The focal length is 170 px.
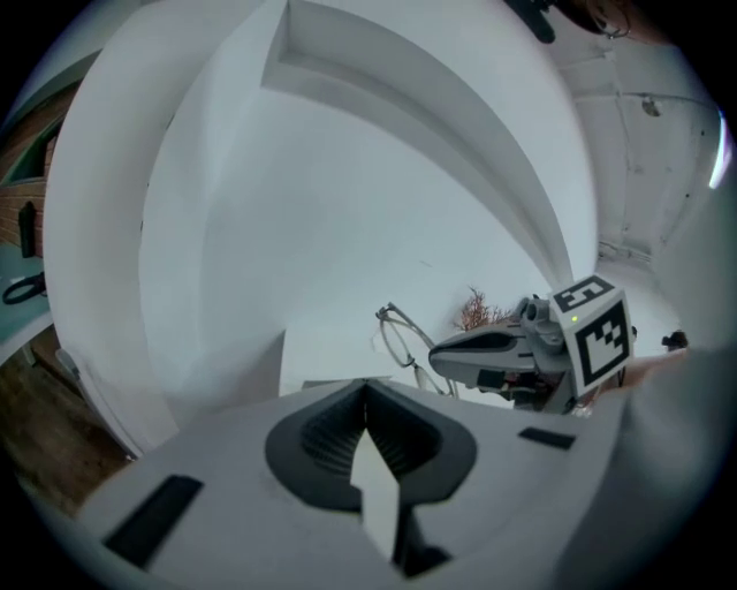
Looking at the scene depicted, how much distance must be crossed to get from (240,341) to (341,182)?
0.472 meters

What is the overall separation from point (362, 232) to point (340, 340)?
298 millimetres

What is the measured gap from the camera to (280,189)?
1.036ft

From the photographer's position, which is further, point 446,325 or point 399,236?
point 446,325

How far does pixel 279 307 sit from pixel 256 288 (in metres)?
0.071

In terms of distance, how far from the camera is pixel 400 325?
549 millimetres

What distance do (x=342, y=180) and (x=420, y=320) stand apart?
48.3 cm

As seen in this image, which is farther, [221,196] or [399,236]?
[399,236]

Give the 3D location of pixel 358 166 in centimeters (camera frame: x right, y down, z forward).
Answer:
(-2.2, -29.9, 35.2)

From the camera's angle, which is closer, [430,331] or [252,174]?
[252,174]

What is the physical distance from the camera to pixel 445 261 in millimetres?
531

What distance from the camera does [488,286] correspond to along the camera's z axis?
0.668m

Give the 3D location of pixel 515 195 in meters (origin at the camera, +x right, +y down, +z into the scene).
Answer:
(0.621, -0.420, 0.544)

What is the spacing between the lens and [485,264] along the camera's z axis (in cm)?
61.3

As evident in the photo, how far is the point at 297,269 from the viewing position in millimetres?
388

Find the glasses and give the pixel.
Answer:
[399,339]

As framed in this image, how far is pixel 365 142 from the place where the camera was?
33.4 centimetres

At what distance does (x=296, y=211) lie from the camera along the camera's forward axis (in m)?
0.344
